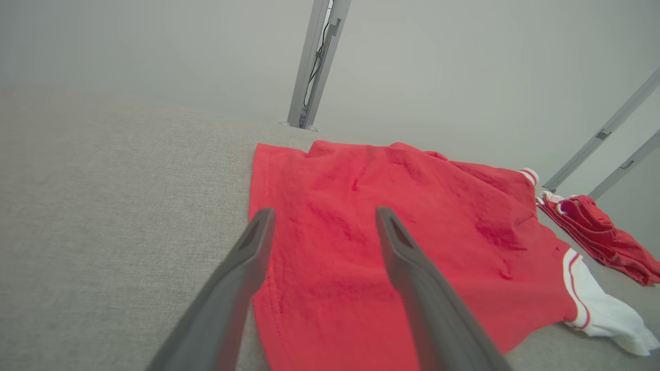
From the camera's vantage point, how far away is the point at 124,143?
9.80 inches

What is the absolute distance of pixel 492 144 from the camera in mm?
829

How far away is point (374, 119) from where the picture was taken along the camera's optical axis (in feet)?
2.390

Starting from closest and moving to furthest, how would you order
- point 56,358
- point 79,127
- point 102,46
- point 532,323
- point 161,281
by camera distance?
point 56,358 → point 161,281 → point 532,323 → point 79,127 → point 102,46

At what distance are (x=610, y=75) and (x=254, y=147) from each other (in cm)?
104.3

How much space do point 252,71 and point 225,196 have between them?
1.511 ft

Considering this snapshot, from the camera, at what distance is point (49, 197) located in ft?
0.584

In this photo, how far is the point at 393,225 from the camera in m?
0.091

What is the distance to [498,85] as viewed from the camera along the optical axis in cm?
69.8

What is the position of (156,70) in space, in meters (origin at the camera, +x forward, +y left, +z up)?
(0.563, 0.385, 0.243)

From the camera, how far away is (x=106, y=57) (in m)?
0.530

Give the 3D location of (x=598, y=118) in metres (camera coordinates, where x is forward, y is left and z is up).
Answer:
(0.802, -0.896, 0.203)

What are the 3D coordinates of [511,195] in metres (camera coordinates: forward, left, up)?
(0.304, -0.221, -0.019)

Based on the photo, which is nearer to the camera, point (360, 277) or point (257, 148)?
point (360, 277)

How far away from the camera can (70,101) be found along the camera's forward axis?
0.941 feet

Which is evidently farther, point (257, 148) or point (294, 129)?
point (294, 129)

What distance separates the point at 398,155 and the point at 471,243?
12.0 cm

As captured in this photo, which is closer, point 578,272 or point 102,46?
point 578,272

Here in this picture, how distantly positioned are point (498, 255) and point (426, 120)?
55.7cm

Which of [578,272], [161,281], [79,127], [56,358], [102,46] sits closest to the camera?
[56,358]

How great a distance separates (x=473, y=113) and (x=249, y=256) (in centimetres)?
83.2

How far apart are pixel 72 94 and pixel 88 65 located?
1.118 feet

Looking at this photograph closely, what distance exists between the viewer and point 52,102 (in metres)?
0.276
